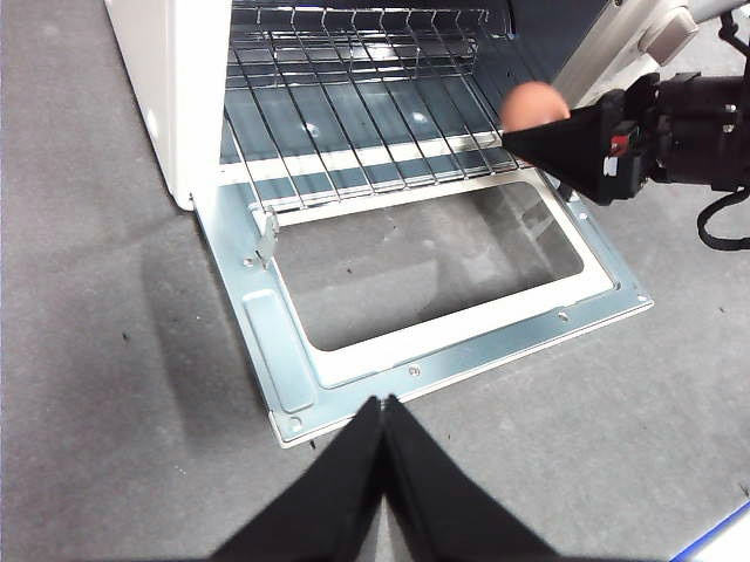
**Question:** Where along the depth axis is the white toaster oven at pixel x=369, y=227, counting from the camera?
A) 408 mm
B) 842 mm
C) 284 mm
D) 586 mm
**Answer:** A

